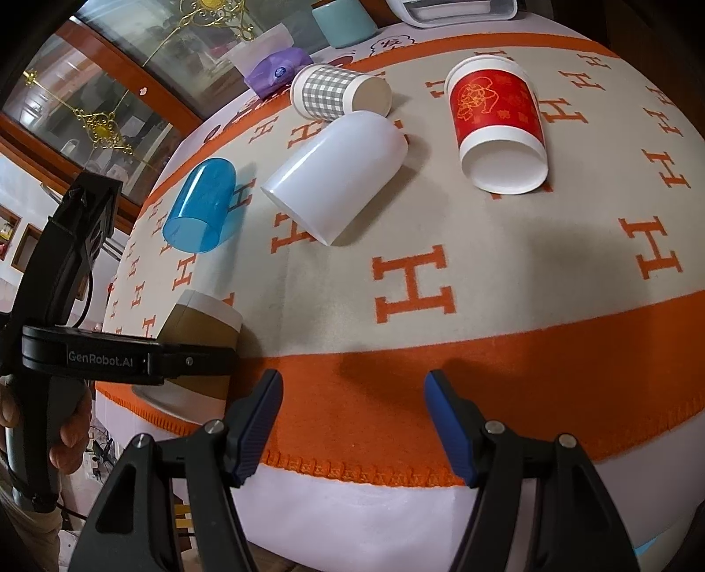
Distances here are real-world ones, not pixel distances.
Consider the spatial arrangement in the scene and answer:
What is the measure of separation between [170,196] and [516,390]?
2.041ft

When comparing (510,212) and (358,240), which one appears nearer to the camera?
(510,212)

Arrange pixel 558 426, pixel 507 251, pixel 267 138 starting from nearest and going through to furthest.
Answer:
pixel 558 426 → pixel 507 251 → pixel 267 138

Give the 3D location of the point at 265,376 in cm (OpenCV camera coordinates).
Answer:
(-3.8, 3.2, 10.9)

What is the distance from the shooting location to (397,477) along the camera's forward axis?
12.0 cm

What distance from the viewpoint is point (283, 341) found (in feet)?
0.59

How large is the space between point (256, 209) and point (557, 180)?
0.27 meters

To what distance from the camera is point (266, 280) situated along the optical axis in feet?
0.68

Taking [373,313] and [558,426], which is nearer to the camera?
[558,426]

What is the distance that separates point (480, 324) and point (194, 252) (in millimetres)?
293

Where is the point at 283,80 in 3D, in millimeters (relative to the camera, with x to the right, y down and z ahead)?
(-140, -446, 388)

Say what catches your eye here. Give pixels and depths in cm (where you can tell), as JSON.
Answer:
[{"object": "blue plastic cup", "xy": [201, 206], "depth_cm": 22.6}, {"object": "teal cup", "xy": [344, 22]}, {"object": "red paper cup", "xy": [498, 128], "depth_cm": 10.1}, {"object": "grey checked paper cup", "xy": [334, 89], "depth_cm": 18.6}, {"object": "orange-and-beige H-patterned cloth", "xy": [409, 281], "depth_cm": 15.5}, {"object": "white plastic cup", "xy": [339, 175], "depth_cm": 14.7}]

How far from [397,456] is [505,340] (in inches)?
3.24

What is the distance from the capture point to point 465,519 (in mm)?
96

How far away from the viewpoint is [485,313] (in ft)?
0.43

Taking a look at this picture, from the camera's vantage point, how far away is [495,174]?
0.13 meters

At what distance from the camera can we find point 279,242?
0.22 m

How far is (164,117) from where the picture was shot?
0.55m
